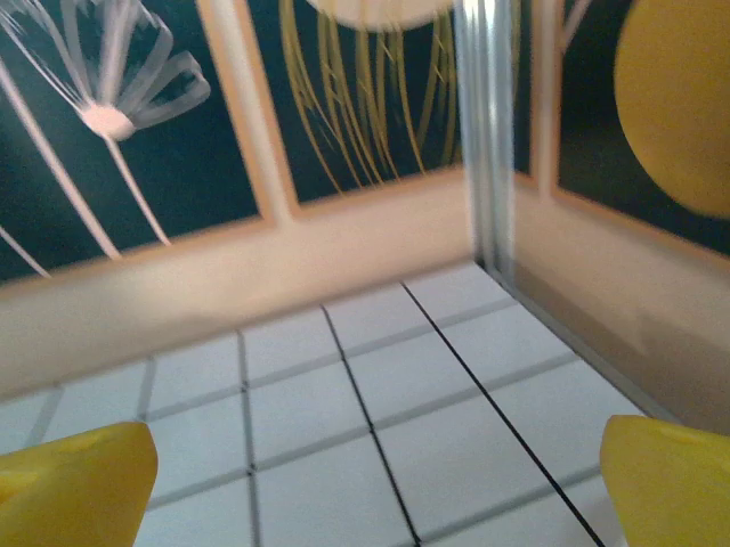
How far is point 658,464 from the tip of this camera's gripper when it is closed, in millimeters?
51

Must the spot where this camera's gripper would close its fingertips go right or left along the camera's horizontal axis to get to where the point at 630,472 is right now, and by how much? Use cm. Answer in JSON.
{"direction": "right", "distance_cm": 4.7}

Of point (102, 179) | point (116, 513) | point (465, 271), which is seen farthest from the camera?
point (465, 271)

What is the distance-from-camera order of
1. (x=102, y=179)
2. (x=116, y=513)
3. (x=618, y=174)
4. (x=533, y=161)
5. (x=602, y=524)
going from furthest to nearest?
(x=533, y=161)
(x=102, y=179)
(x=618, y=174)
(x=602, y=524)
(x=116, y=513)

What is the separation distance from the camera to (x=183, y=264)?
510 mm

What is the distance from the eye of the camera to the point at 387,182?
53.9cm

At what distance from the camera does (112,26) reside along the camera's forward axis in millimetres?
401

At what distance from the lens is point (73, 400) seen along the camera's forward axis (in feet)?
1.527

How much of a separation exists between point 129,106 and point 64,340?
0.272 metres

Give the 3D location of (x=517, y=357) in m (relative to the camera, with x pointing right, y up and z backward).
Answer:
(0.140, -0.072, -0.413)

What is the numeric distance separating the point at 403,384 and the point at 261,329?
195mm

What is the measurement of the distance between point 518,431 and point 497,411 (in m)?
0.024

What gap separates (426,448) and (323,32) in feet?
1.322

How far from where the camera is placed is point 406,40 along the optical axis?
18.79 inches

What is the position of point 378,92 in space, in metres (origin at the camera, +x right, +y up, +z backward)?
(0.015, 0.203, -0.492)

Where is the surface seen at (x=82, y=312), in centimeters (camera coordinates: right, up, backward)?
(-31.6, -3.9, -50.0)

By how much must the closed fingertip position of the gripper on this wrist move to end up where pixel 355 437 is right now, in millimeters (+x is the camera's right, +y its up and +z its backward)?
(-10, -95, -273)

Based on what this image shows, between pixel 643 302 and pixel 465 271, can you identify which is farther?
pixel 465 271

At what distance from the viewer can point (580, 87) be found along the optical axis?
0.401 metres

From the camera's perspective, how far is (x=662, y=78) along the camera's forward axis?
32.2 centimetres

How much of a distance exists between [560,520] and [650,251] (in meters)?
0.223

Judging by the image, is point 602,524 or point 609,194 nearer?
point 602,524

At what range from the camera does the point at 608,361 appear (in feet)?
1.446

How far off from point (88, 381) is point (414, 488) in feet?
1.254

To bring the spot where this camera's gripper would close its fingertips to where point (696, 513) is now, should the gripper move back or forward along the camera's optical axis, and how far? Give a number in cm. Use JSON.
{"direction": "back", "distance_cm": 2.6}

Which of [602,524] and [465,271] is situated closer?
[602,524]

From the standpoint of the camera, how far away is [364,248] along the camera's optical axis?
22.25 inches
